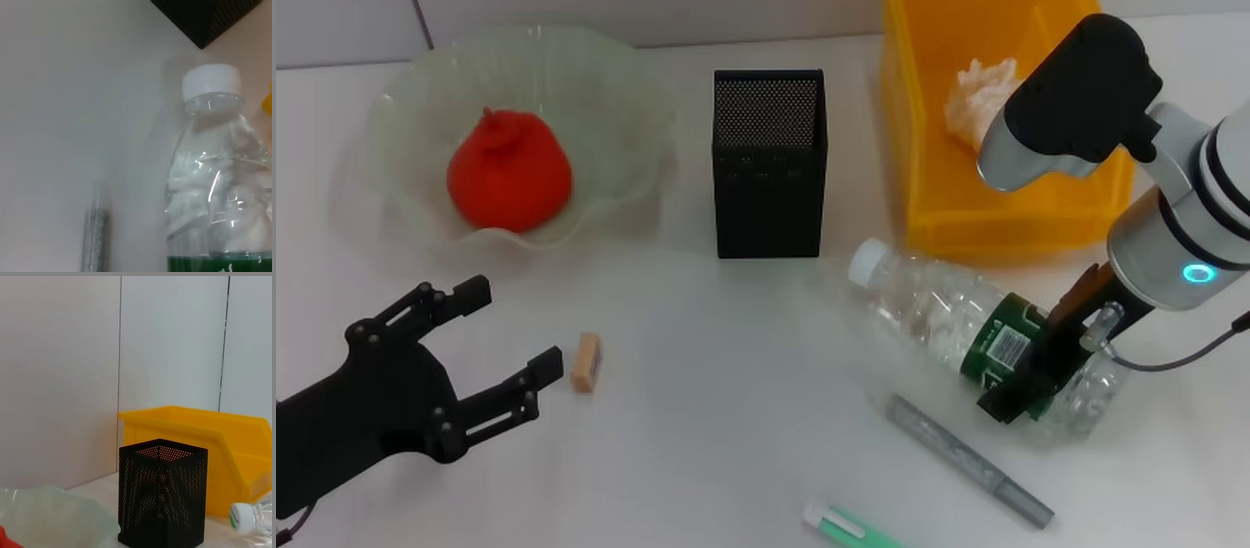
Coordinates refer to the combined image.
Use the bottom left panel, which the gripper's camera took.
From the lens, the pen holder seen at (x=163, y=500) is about 34 centimeters away.
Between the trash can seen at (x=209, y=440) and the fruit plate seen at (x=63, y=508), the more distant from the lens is the trash can.
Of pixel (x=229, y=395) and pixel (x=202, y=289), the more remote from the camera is pixel (x=229, y=395).
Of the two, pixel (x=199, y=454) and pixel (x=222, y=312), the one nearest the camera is pixel (x=199, y=454).
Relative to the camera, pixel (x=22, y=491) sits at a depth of 39 centimeters.
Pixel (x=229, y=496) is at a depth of 43 centimeters.
